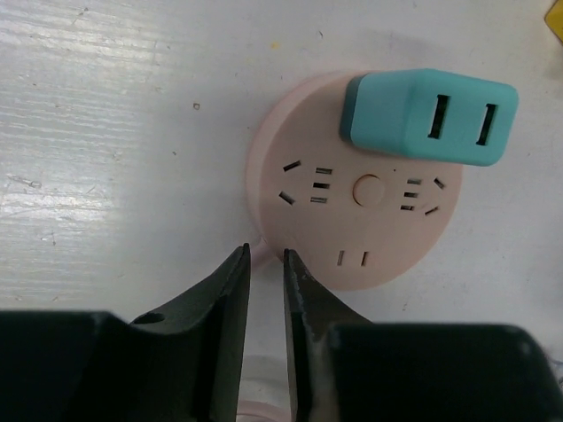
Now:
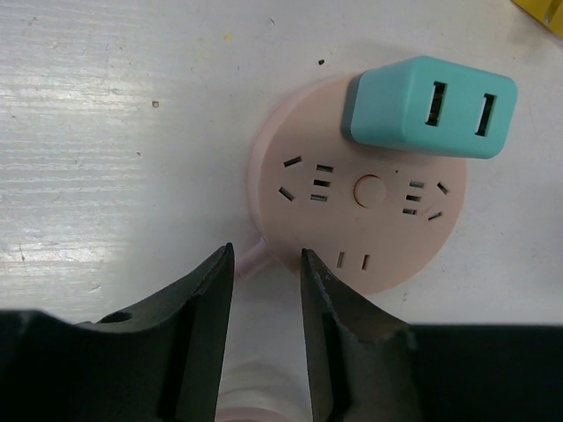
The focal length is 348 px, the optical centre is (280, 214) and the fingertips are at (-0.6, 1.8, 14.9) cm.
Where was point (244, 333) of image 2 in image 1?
[253, 328]
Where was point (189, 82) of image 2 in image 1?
[231, 88]
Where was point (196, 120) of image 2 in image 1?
[234, 125]
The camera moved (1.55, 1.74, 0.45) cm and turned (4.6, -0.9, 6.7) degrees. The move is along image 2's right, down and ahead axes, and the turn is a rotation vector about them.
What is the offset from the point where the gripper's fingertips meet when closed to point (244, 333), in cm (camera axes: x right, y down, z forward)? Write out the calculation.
In image 1: (253, 328)
Lens distortion: small
Corrected for the turn = (253, 328) rotated by (-4.6, 0.9, -6.7) degrees = (273, 362)
Shift in x = 273 - 244 = 29 px
Pixels from centre = 273 - 280 = -7 px
Depth = (focal length * move right - pixels from centre * move ahead) / shift = (348 * 1.55 - (-7) * 0.45) / 29 = (539.4 - (-3.15)) / 29 = 542.55 / 29 = 18.7 cm
Right of the camera = (x - centre x) * depth / focal length = (244 - 280) * 18.7 / 348 = -1.9 cm
Down from the camera = (y - centre y) * depth / focal length = (333 - 214) * 18.7 / 348 = 6.4 cm
From the fingertips = (right, down, depth) - fingertips = (-1.9, 6.4, 18.7) - (-0.6, 1.8, 14.9) = (-1.3, 4.6, 3.8) cm
Would the fingertips close on that exact spot? no
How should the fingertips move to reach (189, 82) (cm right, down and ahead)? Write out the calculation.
In image 1: (231, 88)
Lens distortion: small
Corrected for the turn = (231, 88) rotated by (-4.6, 0.9, -6.7) degrees = (225, 125)
Shift in y = 125 - 82 = 43 px
Pixels from centre = 125 - 214 = -89 px
Depth = (focal length * move down - pixels from centre * move ahead) / shift = (348 * 1.74 - (-89) * 0.45) / 43 = (605.52 - (-40.05)) / 43 = 645.57 / 43 = 15.0 cm
Right of the camera = (x - centre x) * depth / focal length = (189 - 280) * 15.0 / 348 = -3.9 cm
Down from the camera = (y - centre y) * depth / focal length = (82 - 214) * 15.0 / 348 = -5.7 cm
From the fingertips = (right, down, depth) - fingertips = (-3.9, -5.7, 15.0) - (-0.6, 1.8, 14.9) = (-3.3, -7.5, 0.1) cm
Would the fingertips close on that exact spot? no
